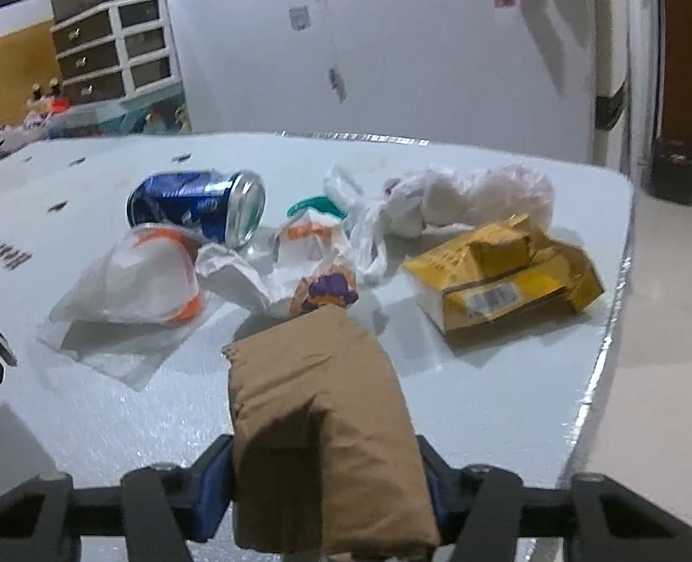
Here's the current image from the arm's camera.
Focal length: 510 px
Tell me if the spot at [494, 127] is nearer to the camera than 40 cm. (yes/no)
No.
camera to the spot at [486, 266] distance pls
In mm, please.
It's about 261 mm away.
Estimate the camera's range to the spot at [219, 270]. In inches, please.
Around 10.7 in.
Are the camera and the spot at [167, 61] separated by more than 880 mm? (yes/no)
Yes.
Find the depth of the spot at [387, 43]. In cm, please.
Around 102.5 cm.
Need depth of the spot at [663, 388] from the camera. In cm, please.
112.0 cm or so.
